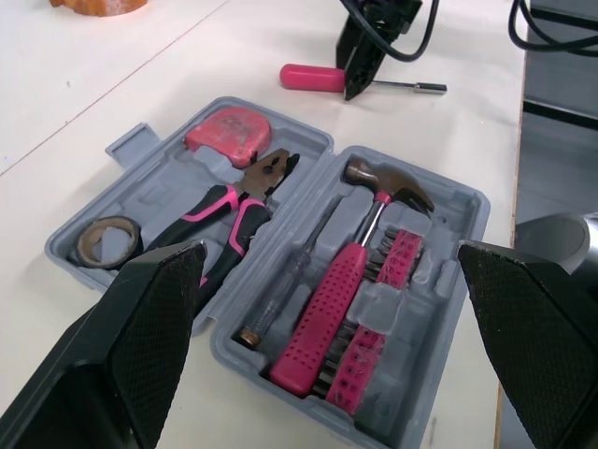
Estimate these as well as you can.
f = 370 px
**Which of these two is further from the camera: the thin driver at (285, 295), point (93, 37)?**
Point (93, 37) is farther.

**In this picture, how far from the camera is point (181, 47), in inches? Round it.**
Its depth is about 16 in.

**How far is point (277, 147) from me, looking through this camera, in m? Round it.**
Somewhere near 0.30 m.

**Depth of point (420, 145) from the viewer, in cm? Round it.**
About 33 cm from the camera.

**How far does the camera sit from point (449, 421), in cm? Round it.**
It's 19 cm away.

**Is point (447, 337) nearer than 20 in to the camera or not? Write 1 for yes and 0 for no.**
1

